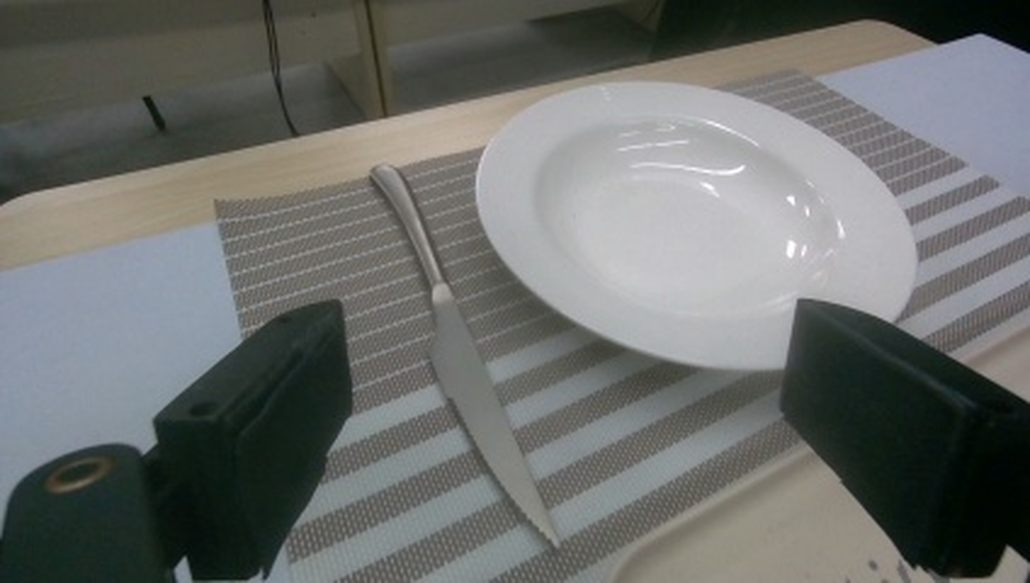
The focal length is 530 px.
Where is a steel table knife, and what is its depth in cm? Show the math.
Location: (465, 370)
Endpoints: (436, 369), (477, 351)
Span in pixels = √((477 − 436)² + (369 − 351)²) = 45 px
True span ≈ 1.9 cm
Distance = focal length × true span / span in pixels = 530 × 1.9 / 45 = 22.4 cm
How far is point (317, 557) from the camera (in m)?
0.178
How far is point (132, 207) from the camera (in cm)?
31.8
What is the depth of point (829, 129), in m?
0.368
